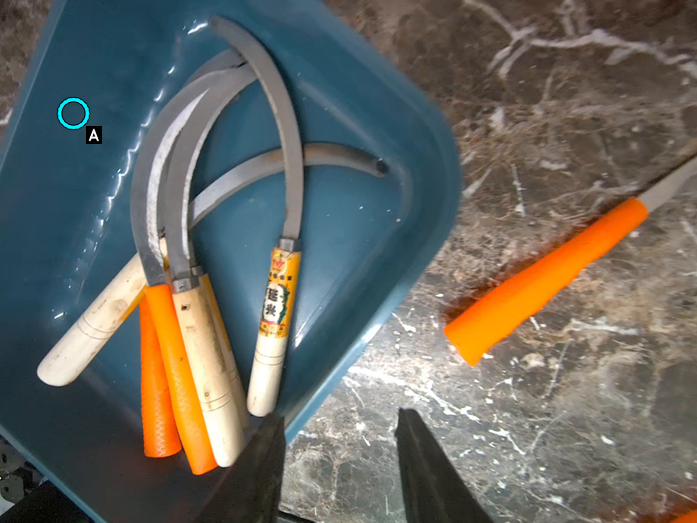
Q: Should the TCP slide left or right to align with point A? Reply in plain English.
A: Hmm, left.
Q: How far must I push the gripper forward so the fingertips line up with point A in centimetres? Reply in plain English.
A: Around 15.1 centimetres to go.
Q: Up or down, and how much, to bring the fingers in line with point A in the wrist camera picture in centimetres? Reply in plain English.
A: Looks like 8.2 centimetres up.
